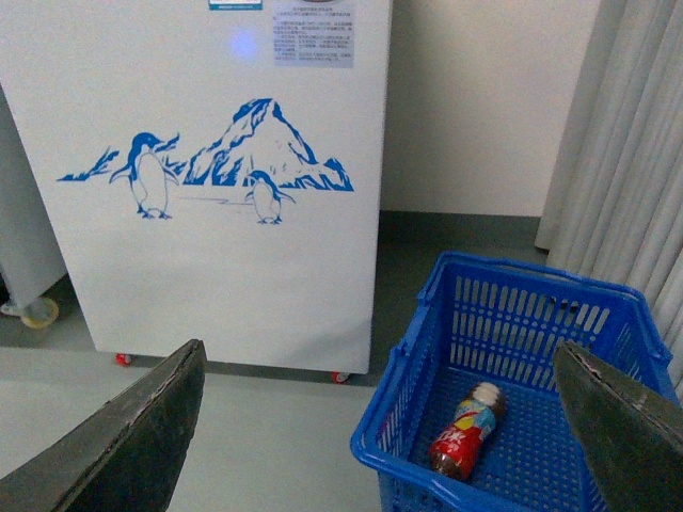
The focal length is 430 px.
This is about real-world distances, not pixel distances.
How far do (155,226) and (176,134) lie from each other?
0.153 m

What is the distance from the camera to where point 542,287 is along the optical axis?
67.0 cm

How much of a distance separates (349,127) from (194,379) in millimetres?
502

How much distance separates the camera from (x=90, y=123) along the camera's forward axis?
0.565 metres

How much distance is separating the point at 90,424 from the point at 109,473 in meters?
0.010

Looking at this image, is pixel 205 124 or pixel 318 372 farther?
pixel 318 372

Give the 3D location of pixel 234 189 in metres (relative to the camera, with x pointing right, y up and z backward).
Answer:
(-0.155, 0.104, -0.612)

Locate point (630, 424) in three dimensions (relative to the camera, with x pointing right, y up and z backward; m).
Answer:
(0.052, -0.030, -0.076)

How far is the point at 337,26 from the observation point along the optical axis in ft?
1.624

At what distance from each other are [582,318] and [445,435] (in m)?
0.287

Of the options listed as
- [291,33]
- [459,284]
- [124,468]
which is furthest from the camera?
[459,284]

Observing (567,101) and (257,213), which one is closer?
(257,213)

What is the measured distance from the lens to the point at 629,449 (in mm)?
77

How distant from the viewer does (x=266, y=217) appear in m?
0.630

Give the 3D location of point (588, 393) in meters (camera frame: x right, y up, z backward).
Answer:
(0.051, -0.027, -0.087)

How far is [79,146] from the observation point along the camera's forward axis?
1.909 ft

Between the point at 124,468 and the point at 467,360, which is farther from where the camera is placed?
the point at 467,360

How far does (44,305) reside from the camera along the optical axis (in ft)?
3.262

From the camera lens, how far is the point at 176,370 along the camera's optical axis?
0.280 ft

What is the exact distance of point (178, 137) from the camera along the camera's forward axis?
57.3 cm

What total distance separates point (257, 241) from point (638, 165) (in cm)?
68.7

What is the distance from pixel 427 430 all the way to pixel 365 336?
0.184 m

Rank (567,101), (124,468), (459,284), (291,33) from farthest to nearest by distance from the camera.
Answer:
(567,101)
(459,284)
(291,33)
(124,468)
